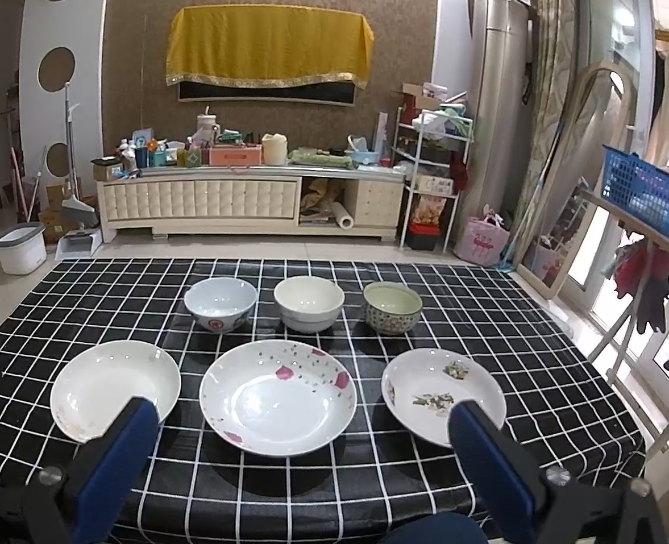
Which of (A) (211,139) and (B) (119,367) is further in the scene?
(A) (211,139)

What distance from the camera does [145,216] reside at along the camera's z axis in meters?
1.730

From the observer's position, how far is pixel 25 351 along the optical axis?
39.3cm

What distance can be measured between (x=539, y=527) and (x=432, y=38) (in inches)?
98.28

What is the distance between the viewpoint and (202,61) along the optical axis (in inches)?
64.43

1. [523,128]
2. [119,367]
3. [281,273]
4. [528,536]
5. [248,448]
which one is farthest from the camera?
[523,128]

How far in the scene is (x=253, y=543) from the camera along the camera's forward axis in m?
0.255

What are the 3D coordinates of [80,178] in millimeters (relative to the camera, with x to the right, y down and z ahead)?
(-1560, -629, 1693)

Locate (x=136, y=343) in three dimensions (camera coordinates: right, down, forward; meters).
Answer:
(-0.278, 0.097, 0.424)

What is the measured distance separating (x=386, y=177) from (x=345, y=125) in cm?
44.3

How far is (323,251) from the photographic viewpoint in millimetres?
1895

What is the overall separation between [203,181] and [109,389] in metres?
1.545

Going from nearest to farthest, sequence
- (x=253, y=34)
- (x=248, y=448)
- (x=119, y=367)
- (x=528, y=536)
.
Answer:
(x=528, y=536)
(x=248, y=448)
(x=119, y=367)
(x=253, y=34)

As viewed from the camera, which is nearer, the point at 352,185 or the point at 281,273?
the point at 281,273

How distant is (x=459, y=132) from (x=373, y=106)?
565 millimetres

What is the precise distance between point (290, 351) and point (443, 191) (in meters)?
1.716

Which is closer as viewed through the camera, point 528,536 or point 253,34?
point 528,536

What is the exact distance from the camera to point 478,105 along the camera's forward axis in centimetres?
182.3

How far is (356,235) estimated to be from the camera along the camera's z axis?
2117mm

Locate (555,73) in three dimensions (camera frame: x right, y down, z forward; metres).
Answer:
(1.344, -1.206, 1.518)

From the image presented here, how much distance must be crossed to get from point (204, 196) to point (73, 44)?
4.864 ft

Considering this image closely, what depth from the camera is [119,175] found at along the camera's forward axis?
61.97 inches

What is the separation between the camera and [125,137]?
1811 millimetres
